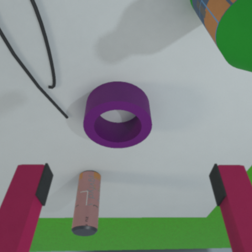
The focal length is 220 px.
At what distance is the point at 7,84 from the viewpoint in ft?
1.146

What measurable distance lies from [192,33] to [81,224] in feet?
1.291

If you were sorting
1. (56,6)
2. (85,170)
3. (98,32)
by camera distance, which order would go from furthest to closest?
(85,170) → (98,32) → (56,6)

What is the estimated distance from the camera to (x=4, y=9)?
0.887 feet

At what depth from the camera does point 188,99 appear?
14.83 inches

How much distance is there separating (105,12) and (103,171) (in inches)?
14.44

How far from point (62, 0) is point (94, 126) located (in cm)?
18.0

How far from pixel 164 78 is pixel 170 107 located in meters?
0.062

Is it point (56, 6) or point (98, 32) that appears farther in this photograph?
point (98, 32)

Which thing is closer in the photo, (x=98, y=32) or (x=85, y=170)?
(x=98, y=32)

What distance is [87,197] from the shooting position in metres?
0.481

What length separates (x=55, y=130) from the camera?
428 millimetres

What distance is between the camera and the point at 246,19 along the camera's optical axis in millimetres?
154

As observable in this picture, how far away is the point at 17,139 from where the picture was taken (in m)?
0.445

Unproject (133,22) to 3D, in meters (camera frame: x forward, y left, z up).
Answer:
(0.282, -0.009, 0.132)

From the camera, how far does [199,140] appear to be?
0.458m

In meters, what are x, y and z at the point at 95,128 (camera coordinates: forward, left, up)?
(0.365, 0.049, -0.005)
